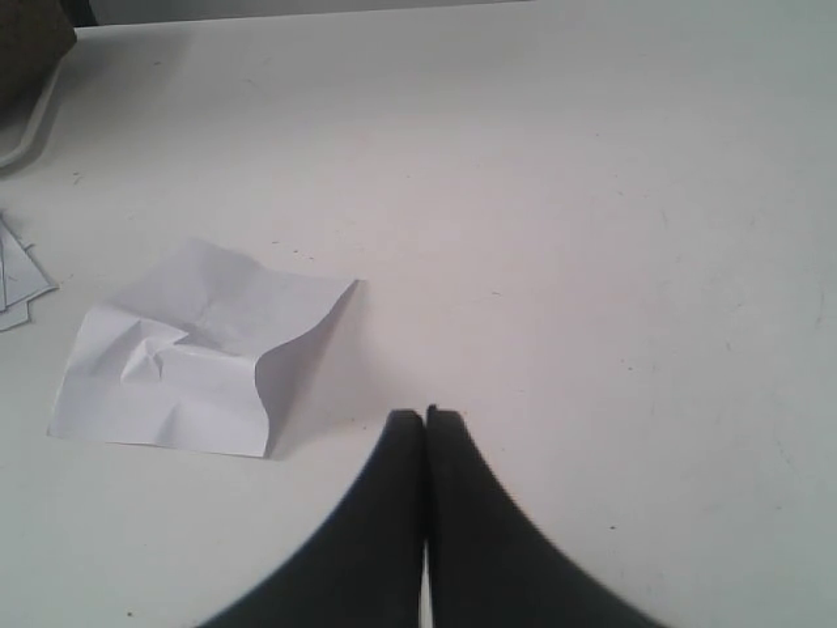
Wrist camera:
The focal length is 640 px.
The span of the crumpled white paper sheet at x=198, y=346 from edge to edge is 10.9 centimetres.
